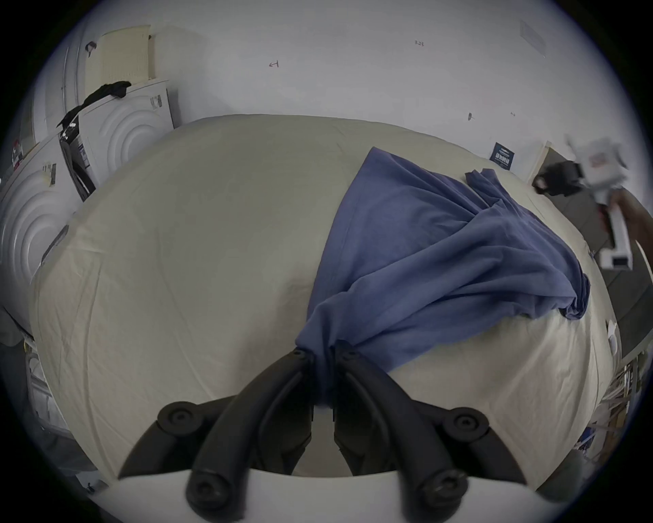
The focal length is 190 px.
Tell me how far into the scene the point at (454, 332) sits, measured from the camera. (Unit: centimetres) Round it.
15 centimetres.
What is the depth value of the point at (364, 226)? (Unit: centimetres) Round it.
20 centimetres.
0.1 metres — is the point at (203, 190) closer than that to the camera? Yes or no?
No.
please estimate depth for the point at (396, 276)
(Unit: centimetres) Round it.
15 centimetres.
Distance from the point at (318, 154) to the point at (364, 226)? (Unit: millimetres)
219 millimetres.
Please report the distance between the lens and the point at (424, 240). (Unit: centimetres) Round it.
20 centimetres.
